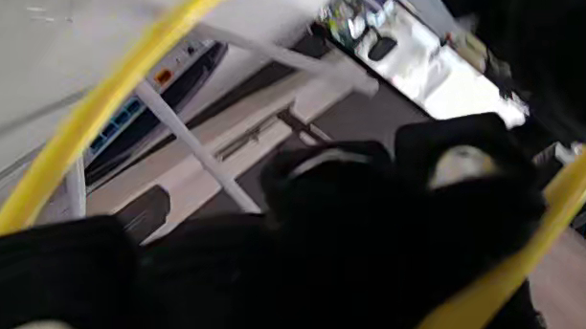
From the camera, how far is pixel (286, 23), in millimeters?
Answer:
Its depth is about 844 mm.
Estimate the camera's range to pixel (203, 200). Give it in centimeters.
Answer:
It's roughly 75.8 cm from the lens.
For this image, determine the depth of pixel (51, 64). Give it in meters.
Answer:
Maybe 0.358 m.
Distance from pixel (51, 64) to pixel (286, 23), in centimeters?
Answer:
Somewhere around 53.3 cm.
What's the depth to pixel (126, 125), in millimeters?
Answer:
511 mm or so.
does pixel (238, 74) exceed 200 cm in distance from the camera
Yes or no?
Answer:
No
